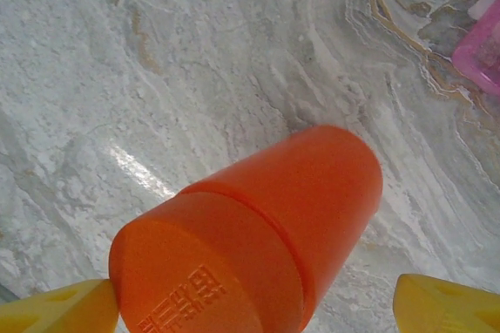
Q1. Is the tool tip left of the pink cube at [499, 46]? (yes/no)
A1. Yes.

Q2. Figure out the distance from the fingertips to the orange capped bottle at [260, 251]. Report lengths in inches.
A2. 0.7 in.

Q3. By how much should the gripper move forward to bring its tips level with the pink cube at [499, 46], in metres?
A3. 0.097 m.

